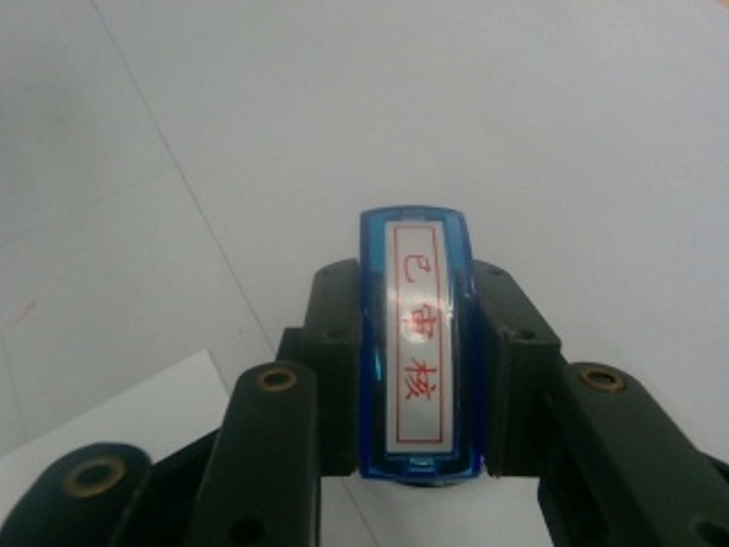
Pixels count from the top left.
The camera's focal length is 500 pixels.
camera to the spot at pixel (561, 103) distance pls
24.1 cm
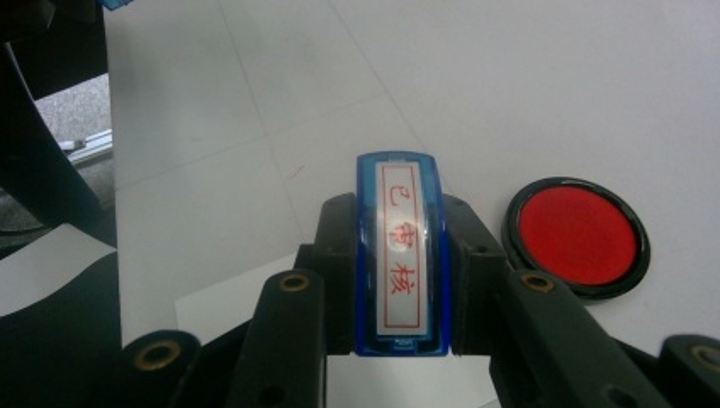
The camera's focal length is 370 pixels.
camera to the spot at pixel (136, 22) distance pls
33.8 cm
